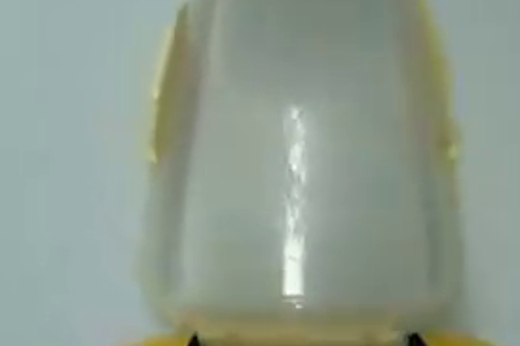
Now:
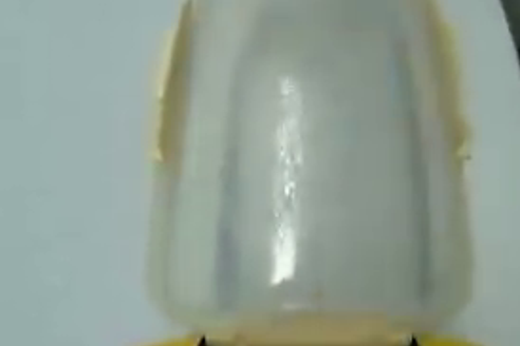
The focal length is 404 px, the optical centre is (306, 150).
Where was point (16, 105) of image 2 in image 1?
out of view
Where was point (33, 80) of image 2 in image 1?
[2, 13]
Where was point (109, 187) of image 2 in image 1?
[80, 111]
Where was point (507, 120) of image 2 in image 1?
out of view
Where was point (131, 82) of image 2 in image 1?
out of view
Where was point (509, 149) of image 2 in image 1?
out of view
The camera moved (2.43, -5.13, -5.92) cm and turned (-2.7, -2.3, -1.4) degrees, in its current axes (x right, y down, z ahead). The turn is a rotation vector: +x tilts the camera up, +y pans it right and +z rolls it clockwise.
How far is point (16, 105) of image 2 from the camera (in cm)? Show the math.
In image 1: out of view, so can't triangulate
Depth ≈ 25.9 cm
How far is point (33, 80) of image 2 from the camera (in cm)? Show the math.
In image 1: (2, 13)
Lens distortion: too large to triangulate
Depth ≈ 26.6 cm
